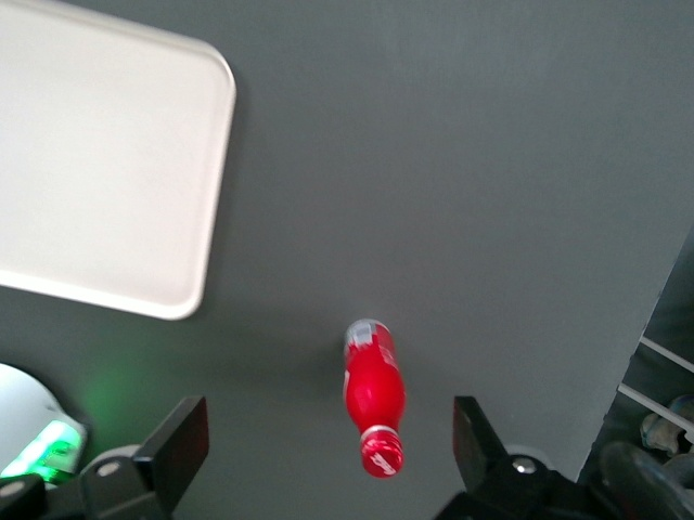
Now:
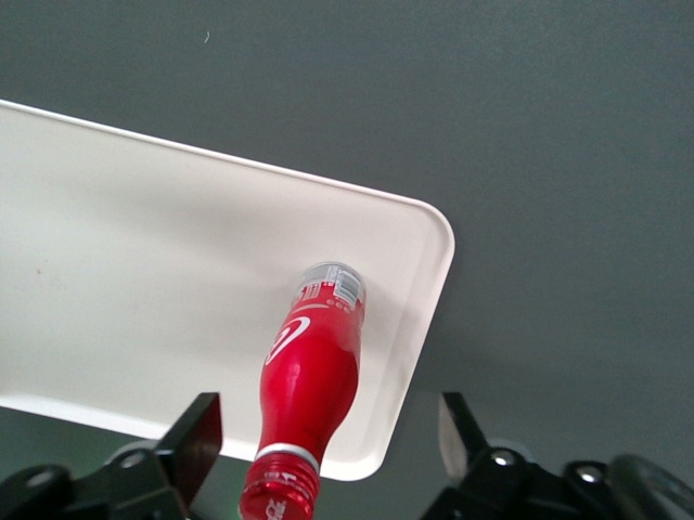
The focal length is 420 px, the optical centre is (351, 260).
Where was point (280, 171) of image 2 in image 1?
[95, 35]
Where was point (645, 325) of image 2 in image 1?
[395, 170]
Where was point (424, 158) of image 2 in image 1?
[206, 28]
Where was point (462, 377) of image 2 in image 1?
[259, 219]
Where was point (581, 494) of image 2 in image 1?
on the gripper
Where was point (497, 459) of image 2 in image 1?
on the gripper
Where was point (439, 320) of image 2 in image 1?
[233, 165]
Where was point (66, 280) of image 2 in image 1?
out of view
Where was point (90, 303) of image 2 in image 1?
out of view
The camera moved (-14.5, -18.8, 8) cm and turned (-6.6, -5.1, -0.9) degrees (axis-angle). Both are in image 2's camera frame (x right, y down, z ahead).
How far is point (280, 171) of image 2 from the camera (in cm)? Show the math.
Same point in image 1: (95, 35)
Lens distortion: small
With the camera's turn undone = (95, 35) rotated by (6.6, 5.1, 0.9) degrees = (132, -22)
Parallax in y = -22 − 171 = -193 px
Pixels from centre = -22 − 260 = -282 px
Depth = (focal length × move down − pixels from centre × move ahead) ÷ parallax = (420 × (-18.8) − (-282) × 8) ÷ (-193) = (-7896 − (-2256)) ÷ (-193) = -5640 ÷ (-193) = 29.2 cm
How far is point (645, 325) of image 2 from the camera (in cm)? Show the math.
Same point in image 1: (395, 170)
Lens distortion: small
With the camera's turn undone = (395, 170) rotated by (6.6, 5.1, 0.9) degrees = (437, 117)
Parallax in x = 437 − 645 = -208 px
Pixels from centre = 437 − 351 = 86 px
Depth = (focal length × move right − pixels from centre × move ahead) ÷ parallax = (420 × (-14.5) − 86 × 8) ÷ (-208) = (-6090 − 688) ÷ (-208) = -6778 ÷ (-208) = 32.6 cm
